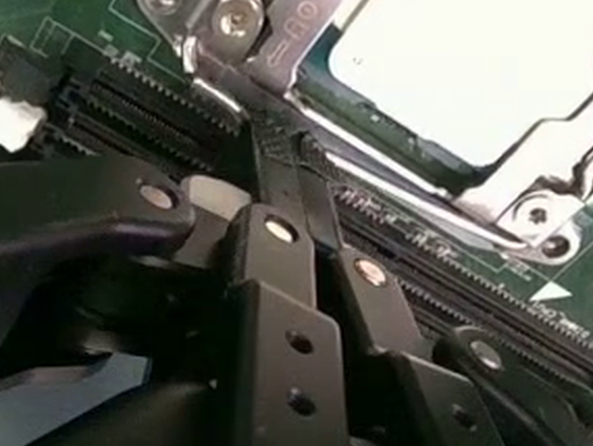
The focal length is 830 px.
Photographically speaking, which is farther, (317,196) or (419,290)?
(419,290)

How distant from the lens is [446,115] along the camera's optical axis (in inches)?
5.91

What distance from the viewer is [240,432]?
0.246 feet

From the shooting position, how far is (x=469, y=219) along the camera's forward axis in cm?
16.8

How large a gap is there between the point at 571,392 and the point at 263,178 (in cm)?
10.0

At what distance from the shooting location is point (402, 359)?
10.3 centimetres

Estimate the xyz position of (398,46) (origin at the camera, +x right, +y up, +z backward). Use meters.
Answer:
(0.017, 0.030, -0.142)

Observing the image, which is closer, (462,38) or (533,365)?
(462,38)

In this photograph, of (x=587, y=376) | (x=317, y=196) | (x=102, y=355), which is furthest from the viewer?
(x=587, y=376)

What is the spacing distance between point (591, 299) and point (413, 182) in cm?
5.2

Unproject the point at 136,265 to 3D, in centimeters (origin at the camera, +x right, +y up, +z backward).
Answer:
(-2.0, -0.5, -10.4)

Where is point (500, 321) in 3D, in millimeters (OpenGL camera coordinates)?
(43, -21, -182)

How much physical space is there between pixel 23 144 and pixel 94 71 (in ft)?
0.060

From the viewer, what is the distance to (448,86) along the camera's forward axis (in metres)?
0.147

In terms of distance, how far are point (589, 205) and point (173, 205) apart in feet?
0.314

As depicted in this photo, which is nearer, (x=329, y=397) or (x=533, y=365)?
(x=329, y=397)

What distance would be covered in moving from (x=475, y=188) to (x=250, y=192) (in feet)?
0.157

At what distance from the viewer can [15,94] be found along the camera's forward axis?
137mm

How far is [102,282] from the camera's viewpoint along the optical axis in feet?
0.342

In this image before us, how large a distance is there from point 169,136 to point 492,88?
59mm

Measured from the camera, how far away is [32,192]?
0.310 feet

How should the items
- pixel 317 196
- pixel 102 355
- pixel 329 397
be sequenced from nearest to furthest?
1. pixel 329 397
2. pixel 102 355
3. pixel 317 196

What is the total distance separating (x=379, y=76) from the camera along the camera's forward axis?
14.5 cm
